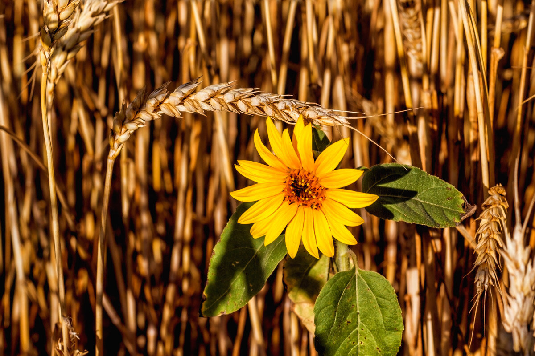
[request] Is the sunflower flower head small enough across to fit a 4 cm opening? Yes or no?
[reply] no
[request] Looking at this picture, how long is the dry wheat husk near <213, 104>? Round it. Reply in plain English.
[reply] Approximately 9 cm.
[request] What size is the yellow petal near <351, 197> along its longest edge? Round it. Reply in plain English.
[reply] Best guess, 2 cm.
[request] teleop here, will the flower center disc fit between the pads at 3 cm open? Yes or no?
[reply] yes
[request] Report the depth value at the green leaf near <238, 267>. Round it. Reply in plain English.
[reply] Depth: 23 cm.
